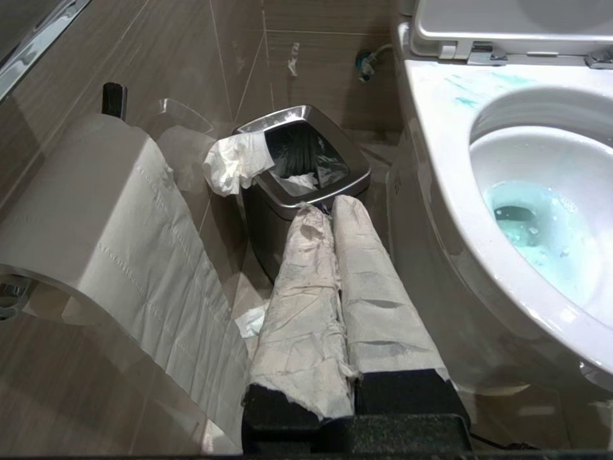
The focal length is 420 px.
**Question:** Which one is closer to the lens, the point at <237, 209> or the point at <219, 312>, in this image?
**Answer:** point at <219, 312>

**Question:** The point at <229, 54>: how much farther than the point at <178, 279>? In millimeters, please. Just the number.
**Answer:** 427

**Question:** What depth would a depth sensor at the camera report for the point at <207, 141>? In millimeters, please. Just the number.
**Answer:** 631

**Question:** What's the depth of the point at <195, 183> in this frame? In millimeters, please. Just the number.
**Answer:** 594

**Question:** The point at <115, 315> is less than 410 mm from camera, true?
**Answer:** Yes.

